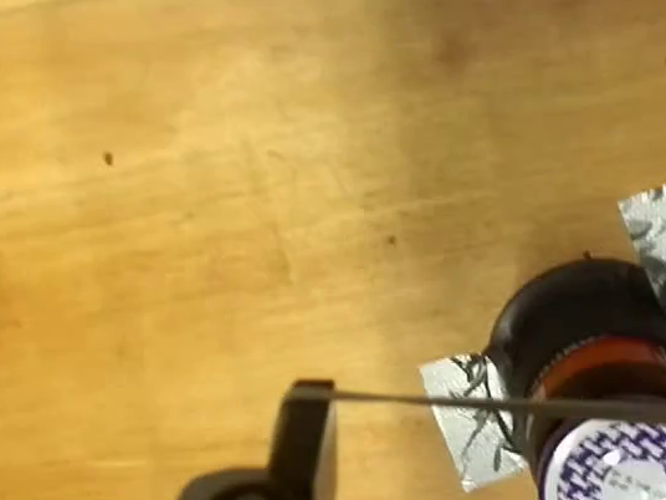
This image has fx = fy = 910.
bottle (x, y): (638, 489)
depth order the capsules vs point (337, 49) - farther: no capsules visible
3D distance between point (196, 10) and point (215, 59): 2 cm
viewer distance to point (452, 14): 41 cm
